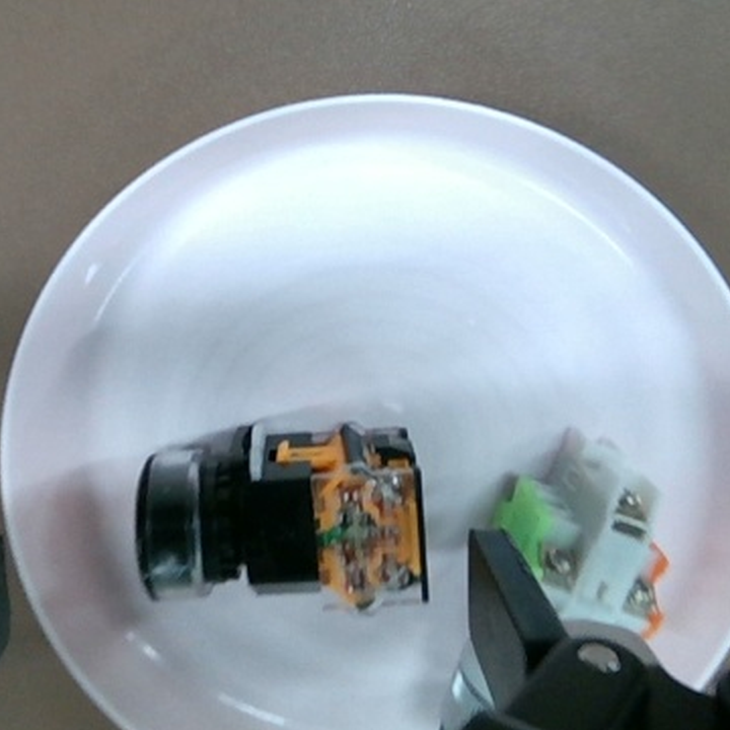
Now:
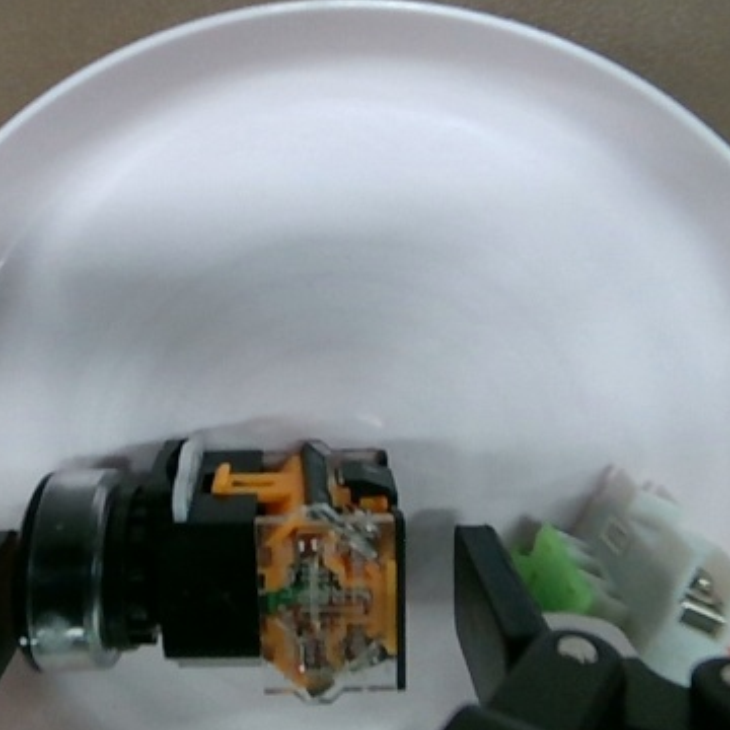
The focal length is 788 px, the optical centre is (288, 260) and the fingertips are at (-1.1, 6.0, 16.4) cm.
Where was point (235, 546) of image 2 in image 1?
[297, 498]
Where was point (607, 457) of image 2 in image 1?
[568, 420]
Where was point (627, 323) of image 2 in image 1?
[580, 318]
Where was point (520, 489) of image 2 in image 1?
[505, 447]
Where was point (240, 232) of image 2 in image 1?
[286, 267]
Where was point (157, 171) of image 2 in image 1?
[220, 227]
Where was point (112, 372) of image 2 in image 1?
[193, 377]
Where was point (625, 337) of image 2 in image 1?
[578, 329]
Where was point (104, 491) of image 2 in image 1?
[196, 465]
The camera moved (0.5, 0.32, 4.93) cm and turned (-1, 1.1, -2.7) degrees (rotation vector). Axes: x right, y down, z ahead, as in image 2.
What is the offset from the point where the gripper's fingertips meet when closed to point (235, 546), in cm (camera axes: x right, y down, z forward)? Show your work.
In image 1: (297, 498)
Lens distortion: small
Without the rotation = (297, 498) rotated by (1, -1.1, 2.7) degrees = (271, 483)
Shift in y = 483 − 546 = -63 px
Pixels from centre = 483 − 260 = 223 px
Depth = (focal length × move down − pixels from centre × move ahead) / shift = (788 × 0.32 − 223 × 4.93) / (-63) = (252.16 − 1099.39) / (-63) = -847.23 / (-63) = 13.4 cm
Right of the camera = (x − centre x) × depth / focal length = (235 − 288) × 13.4 / 788 = -0.9 cm
Down from the camera = (y − centre y) × depth / focal length = (546 − 260) × 13.4 / 788 = 4.9 cm
Offset = (right, down, depth) − fingertips = (-0.9, 4.9, 13.4) − (-1.1, 6.0, 16.4) = (0.2, -1.1, -3.0) cm
Between the fingers? maybe
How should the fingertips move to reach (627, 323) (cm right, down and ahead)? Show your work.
In image 1: (580, 318)
Lens distortion: small
Without the rotation = (580, 318) rotated by (1, -1.1, 2.7) degrees = (560, 317)
Shift in x = 560 − 627 = -67 px
Pixels from centre = 560 − 288 = 272 px
Depth = (focal length × move right − pixels from centre × move ahead) / shift = (788 × 0.5 − 272 × 4.93) / (-67) = (394 − 1340.96) / (-67) = -946.96 / (-67) = 14.1 cm
Right of the camera = (x − centre x) × depth / focal length = (627 − 288) × 14.1 / 788 = 6.1 cm
Down from the camera = (y − centre y) × depth / focal length = (323 − 260) × 14.1 / 788 = 1.1 cm
Offset = (right, down, depth) − fingertips = (6.1, 1.1, 14.1) − (-1.1, 6.0, 16.4) = (7.2, -4.9, -2.3) cm
Between the fingers? no
